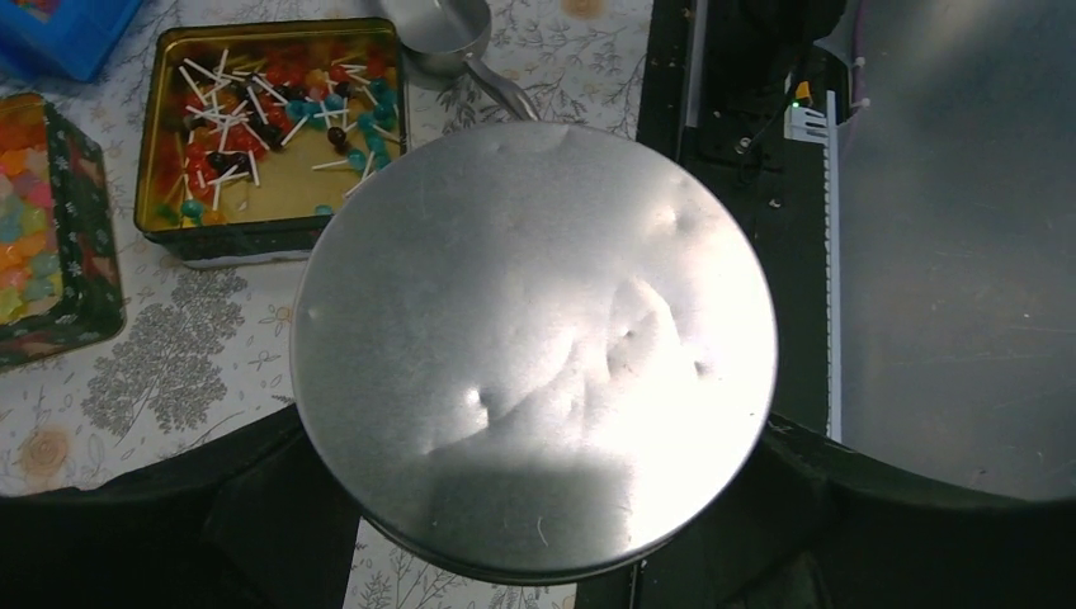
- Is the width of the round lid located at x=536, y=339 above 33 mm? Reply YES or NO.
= YES
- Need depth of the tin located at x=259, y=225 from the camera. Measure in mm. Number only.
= 348
